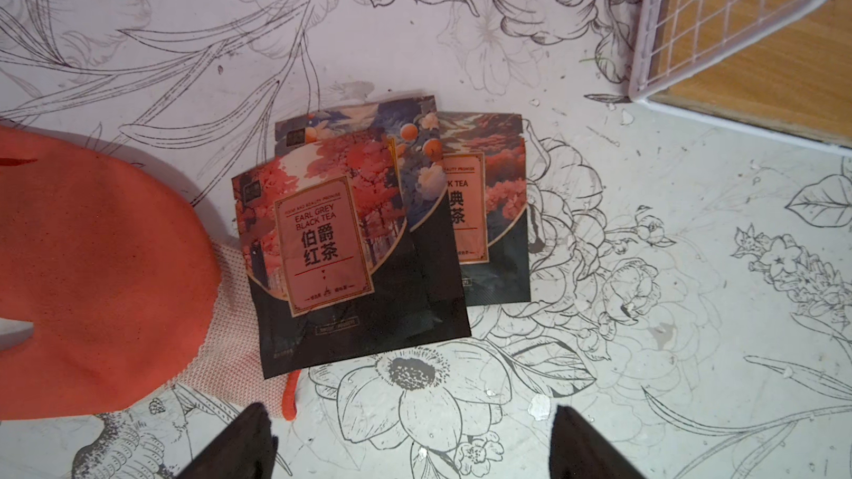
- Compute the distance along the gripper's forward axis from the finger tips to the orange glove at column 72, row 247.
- Close to 7.3 cm.
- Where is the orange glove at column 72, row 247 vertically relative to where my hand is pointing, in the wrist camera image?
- 0.9 cm up.
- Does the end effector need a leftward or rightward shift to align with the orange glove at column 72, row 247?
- I'd say left.
